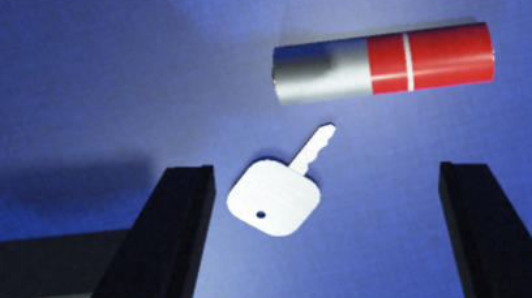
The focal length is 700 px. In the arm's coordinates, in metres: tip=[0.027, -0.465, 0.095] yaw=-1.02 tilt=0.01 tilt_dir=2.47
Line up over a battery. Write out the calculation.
Battery: pixel (384, 64)
Where the gripper would land: (329, 1)
Offset right in the image ≈ 0.015 m
Offset up in the image ≈ -0.013 m
Image right, in the arm's axes = (cos(yaw), sin(yaw)) = (cos(-1.02), sin(-1.02)) = (0.523, -0.852)
Image up, in the arm's axes = (-sin(yaw), cos(yaw)) = (0.852, 0.523)
Move = offset right × image right + offset up × image up = 0.015 × (0.523, -0.852) + (-0.013) × (0.852, 0.523) = (-0.003, -0.020) m
Target = tip + move = (0.027, -0.465) + (-0.003, -0.020) = (0.024, -0.485) m
Length of the move = √((-0.003)² + (-0.020)²) = 0.02022 m
Already lined up (within 0.02 m)? 0.02022 ≥ 0.02, so no
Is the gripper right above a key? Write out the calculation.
Key: pixel (279, 189)
Where the gripper would land: (329, 1)
Offset right in the image ≈ -0.018 m
Offset up in the image ≈ -0.069 m
Image right, in the arm's axes = (cos(yaw), sin(yaw)) = (cos(-1.02), sin(-1.02)) = (0.523, -0.852)
Image up, in the arm's axes = (-sin(yaw), cos(yaw)) = (0.852, 0.523)
Move = offset right × image right + offset up × image up = -0.018 × (0.523, -0.852) + (-0.069) × (0.852, 0.523) = (-0.068, -0.021) m
Target = tip + move = (0.027, -0.465) + (-0.068, -0.021) = (-0.041, -0.486) m
Length of the move = √((-0.068)² + (-0.021)²) = 0.071 m
Lined up (within 0.02 m)? 0.071 ≥ 0.02, so no
